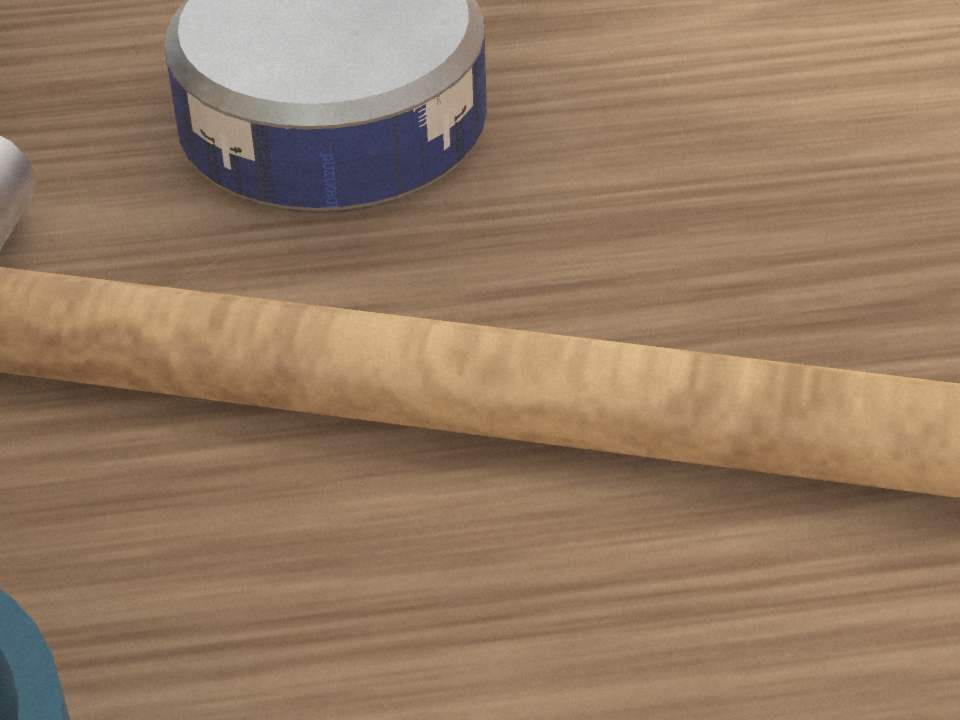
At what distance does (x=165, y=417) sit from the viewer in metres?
0.47

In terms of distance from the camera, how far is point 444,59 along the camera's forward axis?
0.51 meters

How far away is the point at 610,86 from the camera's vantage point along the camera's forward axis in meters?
0.56

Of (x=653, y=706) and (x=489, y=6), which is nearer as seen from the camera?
(x=653, y=706)

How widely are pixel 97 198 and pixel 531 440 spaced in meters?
0.15

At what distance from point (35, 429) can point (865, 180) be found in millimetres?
224

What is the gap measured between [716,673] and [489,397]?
0.264 ft

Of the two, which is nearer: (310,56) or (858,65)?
(310,56)

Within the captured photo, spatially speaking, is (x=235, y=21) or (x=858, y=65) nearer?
(x=235, y=21)

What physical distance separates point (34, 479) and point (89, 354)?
0.03 meters

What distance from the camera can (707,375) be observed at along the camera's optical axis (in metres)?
0.44

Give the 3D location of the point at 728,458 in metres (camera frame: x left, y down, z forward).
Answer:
(-0.055, 0.022, 0.439)

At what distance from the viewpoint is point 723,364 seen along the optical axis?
440 mm

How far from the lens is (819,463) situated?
0.43 meters

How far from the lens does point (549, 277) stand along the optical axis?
50.2 centimetres

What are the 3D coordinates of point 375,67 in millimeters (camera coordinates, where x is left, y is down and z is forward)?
(27, -75, 511)

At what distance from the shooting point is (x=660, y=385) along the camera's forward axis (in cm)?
43.7
